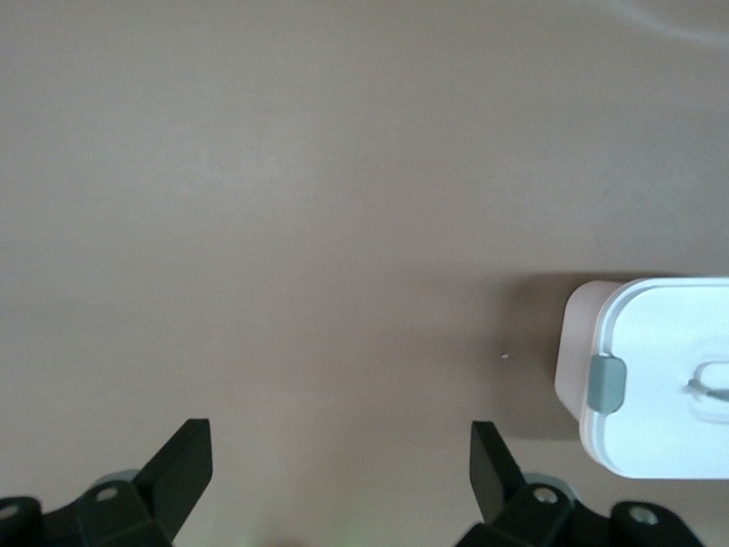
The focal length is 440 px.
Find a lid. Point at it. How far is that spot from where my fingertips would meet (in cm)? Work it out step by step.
Where the fingertips would meet: pixel (340, 445), depth ≈ 16.4 cm
Lid: pixel (654, 421), depth ≈ 50.3 cm
Ahead = object depth - fingertip depth = 50.3 - 16.4 = 33.9 cm
Right of the fingertips ≈ 34.0 cm
Down from the fingertips ≈ 10.2 cm
Total distance = √(ahead² + right² + down²) = √(33.9² + 34.0² + 10.2²) = 49.1 cm
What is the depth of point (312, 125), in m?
0.597
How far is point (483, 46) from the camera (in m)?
0.588
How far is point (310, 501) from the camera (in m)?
0.678
